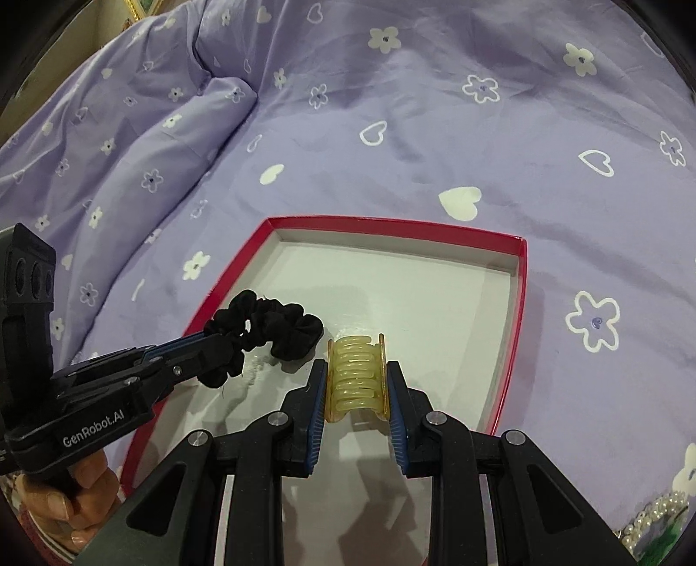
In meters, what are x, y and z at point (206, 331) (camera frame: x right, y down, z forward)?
(-0.094, 0.021, 0.151)

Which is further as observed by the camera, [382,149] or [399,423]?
[382,149]

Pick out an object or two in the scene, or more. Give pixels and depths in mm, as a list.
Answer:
- red tray (517, 304): 121 mm

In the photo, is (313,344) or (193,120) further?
(193,120)

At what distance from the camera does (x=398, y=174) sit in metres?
0.23

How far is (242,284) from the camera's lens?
21.8cm

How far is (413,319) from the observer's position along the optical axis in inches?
6.20

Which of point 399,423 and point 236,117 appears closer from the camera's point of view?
point 399,423

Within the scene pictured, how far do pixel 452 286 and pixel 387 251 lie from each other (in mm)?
55

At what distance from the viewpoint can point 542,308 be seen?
13.1 centimetres

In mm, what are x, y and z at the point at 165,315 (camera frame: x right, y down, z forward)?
(-212, 20, 247)

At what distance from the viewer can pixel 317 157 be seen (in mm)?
292

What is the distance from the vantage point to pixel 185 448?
0.06 m

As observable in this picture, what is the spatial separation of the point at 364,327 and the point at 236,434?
107mm

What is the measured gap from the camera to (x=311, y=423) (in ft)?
0.26

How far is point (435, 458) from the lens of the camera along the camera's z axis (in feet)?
0.21

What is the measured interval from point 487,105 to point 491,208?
13.7 centimetres

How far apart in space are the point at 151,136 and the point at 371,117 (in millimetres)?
451
